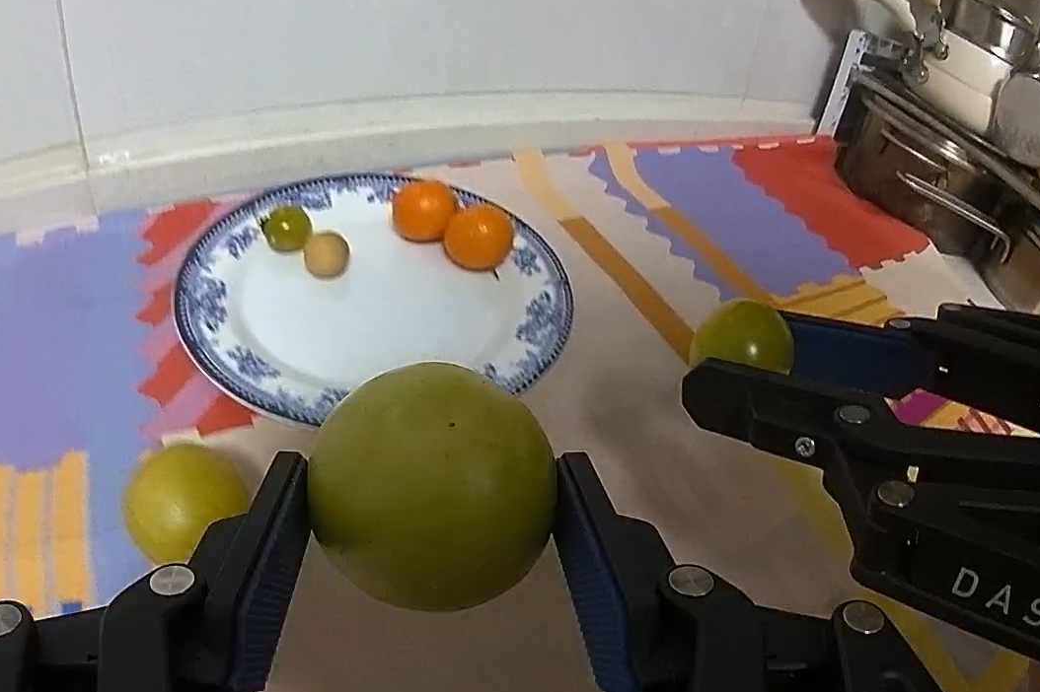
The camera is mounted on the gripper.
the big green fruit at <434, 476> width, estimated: 1.8 inches
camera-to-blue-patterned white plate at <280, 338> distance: 12.0 inches
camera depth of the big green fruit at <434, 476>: 3.8 inches
